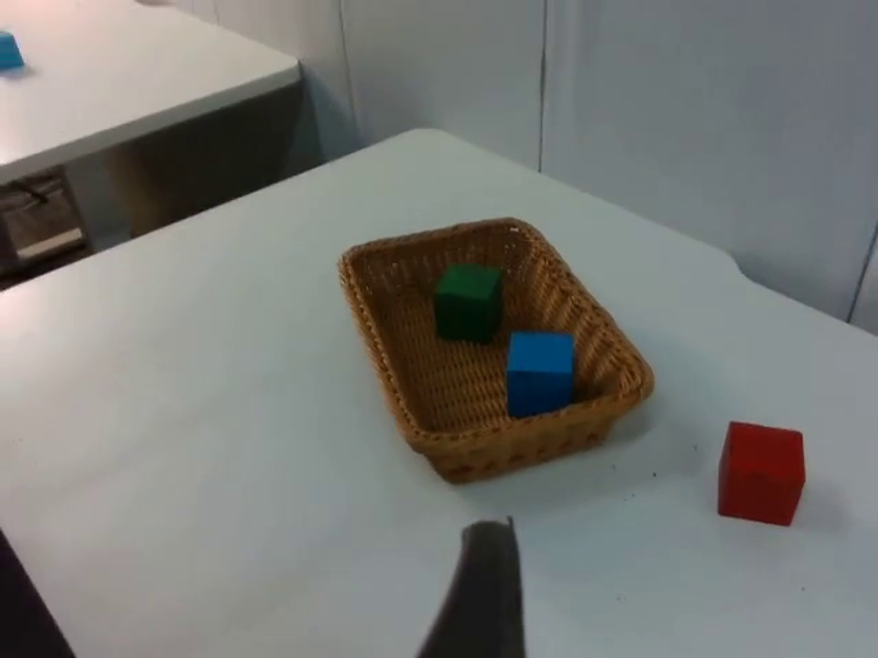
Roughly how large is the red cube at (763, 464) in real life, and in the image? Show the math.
Physical size ≈ 6.5 cm
Edge pixels: (755, 521), (769, 428)
Size in pixels = √((769 - 755)² + (521 - 428)²) = 94 px
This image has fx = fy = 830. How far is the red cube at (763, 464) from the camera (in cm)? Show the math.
Distance = focal length × physical size / size in pixels = 830 × 6.5 / 94 = 57.4 cm
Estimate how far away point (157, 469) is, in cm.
66.2
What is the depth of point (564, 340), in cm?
66.2
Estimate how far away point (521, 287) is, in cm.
80.4
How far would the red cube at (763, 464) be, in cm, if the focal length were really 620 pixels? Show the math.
Distance = focal length × physical size / size in pixels = 620 × 6.5 / 94 = 42.9 cm
